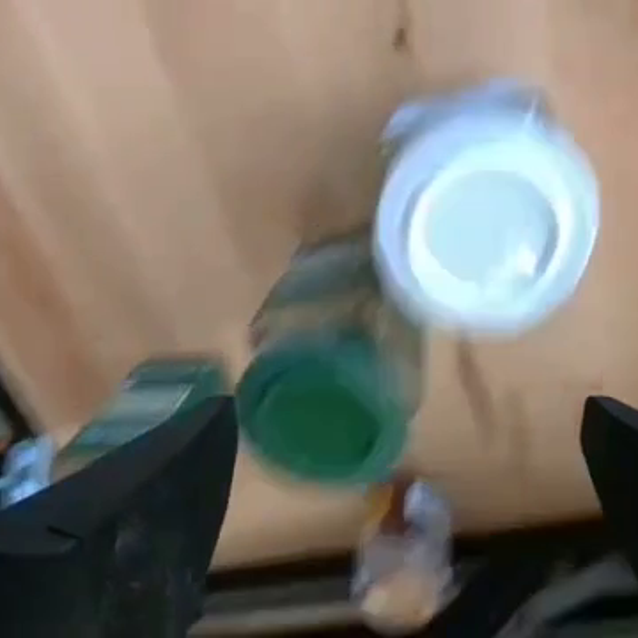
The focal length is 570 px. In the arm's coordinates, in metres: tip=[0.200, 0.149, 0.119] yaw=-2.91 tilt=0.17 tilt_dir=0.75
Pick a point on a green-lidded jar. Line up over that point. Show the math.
Green-lidded jar: at (319, 394)
Spot straight below the gripper: (435, 226)
Error right in the picture ≈ -0.025 m
Error up in the picture ≈ -0.014 m
Picture right, in the arm's axes = (cos(yaw), sin(yaw)) = (cos(-2.91), sin(-2.91)) = (-0.973, -0.230)
Picture up, in the arm's axes = (-sin(yaw), cos(yaw)) = (0.230, -0.973)
Move = error right × picture right + error up × picture up = -0.025 × (-0.973, -0.230) + (-0.014) × (0.230, -0.973) = (0.021, 0.019) m
New position = tip + move = (0.200, 0.149) + (0.021, 0.019) = (0.221, 0.168) m
Distance to move = √(0.021² + 0.019²) = 0.028 m
Already lined up (within 0.02 m)? 0.028 ≥ 0.02, so no
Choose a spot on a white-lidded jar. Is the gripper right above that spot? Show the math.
White-lidded jar: at (484, 210)
Spot straight below the gripper: (435, 226)
Error right in the picture ≈ 0.011 m
Error up in the picture ≈ 0.034 m
Picture right, in the arm's axes = (cos(yaw), sin(yaw)) = (cos(-2.91), sin(-2.91)) = (-0.973, -0.230)
Picture up, in the arm's axes = (-sin(yaw), cos(yaw)) = (0.230, -0.973)
Move = error right × picture right + error up × picture up = 0.011 × (-0.973, -0.230) + 0.034 × (0.230, -0.973) = (-0.003, -0.036) m
New position = tip + move = (0.200, 0.149) + (-0.003, -0.036) = (0.197, 0.113) m
Distance to move = √((-0.003)² + (-0.036)²) = 0.036 m
Lined up (within 0.02 m)? 0.036 ≥ 0.02, so no
